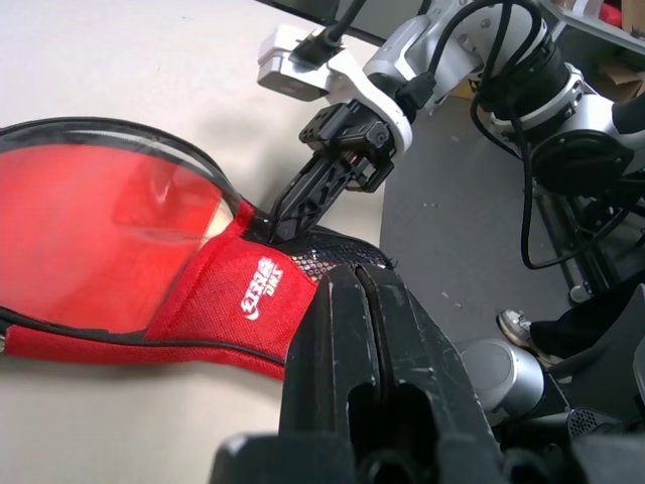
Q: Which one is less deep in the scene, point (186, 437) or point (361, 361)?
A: point (361, 361)
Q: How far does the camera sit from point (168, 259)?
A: approx. 23.5 centimeters
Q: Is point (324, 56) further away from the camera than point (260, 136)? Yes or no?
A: no
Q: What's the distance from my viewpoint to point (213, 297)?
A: approx. 20.8 centimeters
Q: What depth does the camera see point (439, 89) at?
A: approx. 28.2 centimeters
